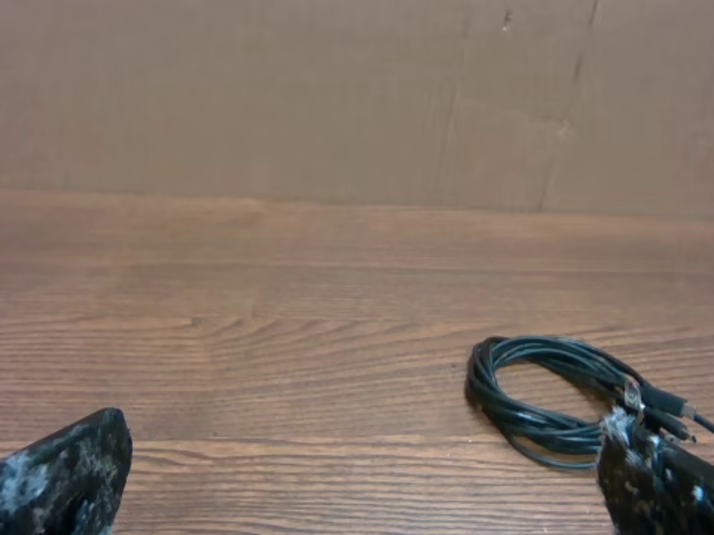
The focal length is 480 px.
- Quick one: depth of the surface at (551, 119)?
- 58.7 centimeters
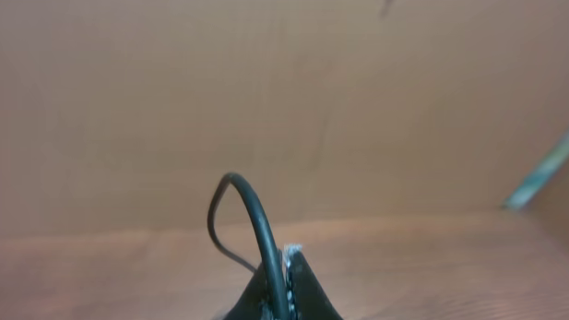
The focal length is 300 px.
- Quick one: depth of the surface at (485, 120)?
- 70.3 centimeters
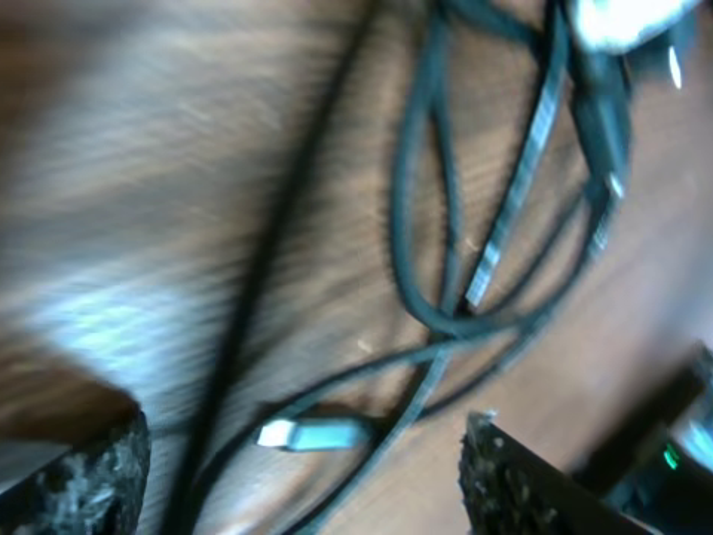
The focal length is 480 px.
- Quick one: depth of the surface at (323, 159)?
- 9.2 centimeters
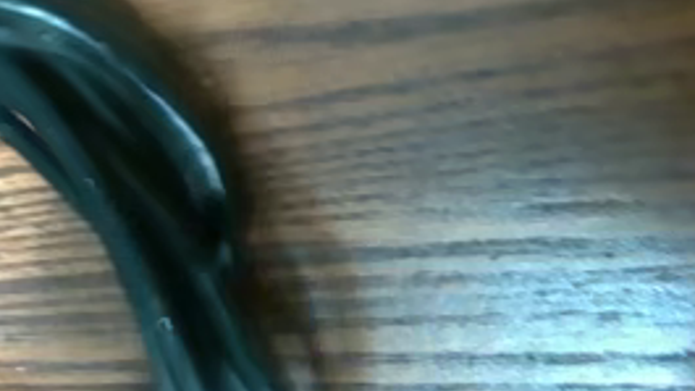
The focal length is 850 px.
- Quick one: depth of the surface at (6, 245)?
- 12.9 centimeters
